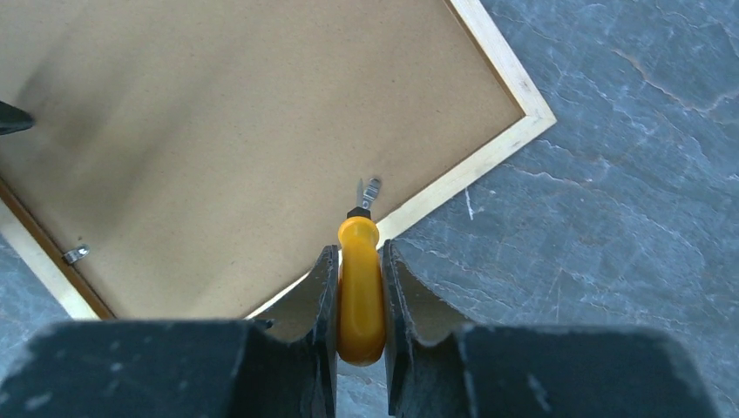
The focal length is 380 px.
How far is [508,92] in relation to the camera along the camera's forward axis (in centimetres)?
24.7

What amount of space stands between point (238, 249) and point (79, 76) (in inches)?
6.00

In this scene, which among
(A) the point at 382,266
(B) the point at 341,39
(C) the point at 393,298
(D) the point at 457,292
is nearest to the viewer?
(C) the point at 393,298

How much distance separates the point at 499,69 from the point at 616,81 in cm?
8.6

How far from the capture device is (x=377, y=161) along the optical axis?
0.254 metres

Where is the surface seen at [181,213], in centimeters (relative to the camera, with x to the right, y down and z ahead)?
(-12.6, 0.2, 25.5)

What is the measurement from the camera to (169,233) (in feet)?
0.841

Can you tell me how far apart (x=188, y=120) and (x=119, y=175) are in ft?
0.197

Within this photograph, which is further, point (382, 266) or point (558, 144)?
point (558, 144)

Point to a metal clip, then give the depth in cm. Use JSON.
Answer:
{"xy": [370, 190], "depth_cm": 25.5}

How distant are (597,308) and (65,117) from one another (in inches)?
15.40

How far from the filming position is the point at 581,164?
262 millimetres

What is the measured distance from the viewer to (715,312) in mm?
273

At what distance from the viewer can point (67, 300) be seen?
0.248 metres

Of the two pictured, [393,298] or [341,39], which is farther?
[341,39]

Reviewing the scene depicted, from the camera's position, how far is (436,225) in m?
0.265

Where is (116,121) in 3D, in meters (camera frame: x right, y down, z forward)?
(-0.166, -0.059, 0.247)

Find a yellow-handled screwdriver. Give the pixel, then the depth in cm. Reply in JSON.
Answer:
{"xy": [360, 292], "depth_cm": 9.5}

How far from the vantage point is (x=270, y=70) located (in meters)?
0.247
